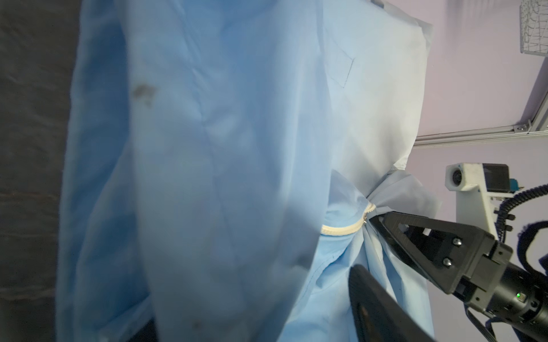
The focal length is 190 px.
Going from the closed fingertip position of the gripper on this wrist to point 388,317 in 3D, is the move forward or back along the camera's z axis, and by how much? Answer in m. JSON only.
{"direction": "back", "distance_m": 0.031}

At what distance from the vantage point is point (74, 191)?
0.082 meters

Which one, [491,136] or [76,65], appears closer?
[76,65]

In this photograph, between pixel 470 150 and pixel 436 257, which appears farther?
pixel 470 150

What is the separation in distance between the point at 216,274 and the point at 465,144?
97.3 centimetres

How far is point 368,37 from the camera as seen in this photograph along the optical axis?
222 millimetres

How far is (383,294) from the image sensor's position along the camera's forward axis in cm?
7.3

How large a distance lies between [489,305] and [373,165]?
18.1 cm

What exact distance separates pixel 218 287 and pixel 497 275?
0.809ft

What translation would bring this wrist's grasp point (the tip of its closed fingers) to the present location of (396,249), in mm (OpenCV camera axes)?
(133, 34, 119)

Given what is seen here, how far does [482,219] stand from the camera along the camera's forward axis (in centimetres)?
21.4

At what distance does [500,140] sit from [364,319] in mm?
953

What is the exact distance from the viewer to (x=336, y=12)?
0.627 feet

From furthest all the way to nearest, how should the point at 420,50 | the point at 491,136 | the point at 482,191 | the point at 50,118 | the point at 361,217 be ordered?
the point at 491,136 > the point at 420,50 > the point at 482,191 > the point at 361,217 > the point at 50,118

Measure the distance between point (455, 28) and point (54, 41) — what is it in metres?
0.695

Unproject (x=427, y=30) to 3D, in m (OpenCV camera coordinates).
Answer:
(0.213, -0.183, 0.274)

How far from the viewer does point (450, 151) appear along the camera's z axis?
0.739 meters

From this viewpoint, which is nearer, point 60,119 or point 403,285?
point 60,119

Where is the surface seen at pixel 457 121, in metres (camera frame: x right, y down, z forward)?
(0.647, -0.158, 0.690)

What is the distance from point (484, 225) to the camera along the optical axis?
21.0cm

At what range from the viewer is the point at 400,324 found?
0.060m

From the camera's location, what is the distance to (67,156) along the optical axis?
0.266 feet

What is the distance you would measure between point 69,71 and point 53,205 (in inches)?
2.08

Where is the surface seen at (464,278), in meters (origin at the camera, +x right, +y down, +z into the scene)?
(0.176, 0.097, 0.181)

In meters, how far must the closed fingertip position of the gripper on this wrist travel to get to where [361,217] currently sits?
0.123

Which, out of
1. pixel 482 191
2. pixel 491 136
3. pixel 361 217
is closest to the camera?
pixel 361 217

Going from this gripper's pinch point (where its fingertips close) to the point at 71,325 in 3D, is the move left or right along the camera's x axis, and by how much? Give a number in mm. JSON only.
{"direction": "left", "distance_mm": 83}
